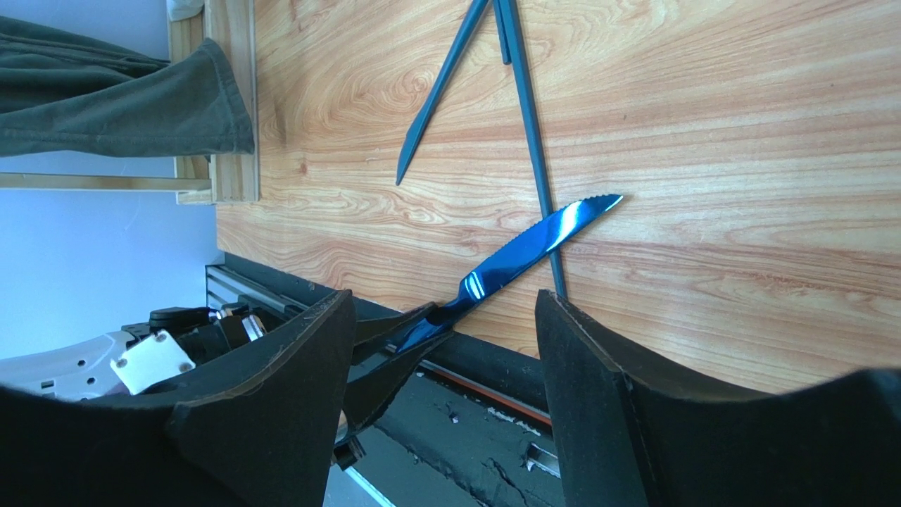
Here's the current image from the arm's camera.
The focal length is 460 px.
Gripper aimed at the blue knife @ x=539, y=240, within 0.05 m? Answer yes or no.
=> No
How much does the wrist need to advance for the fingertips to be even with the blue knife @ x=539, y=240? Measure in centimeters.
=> 7 cm
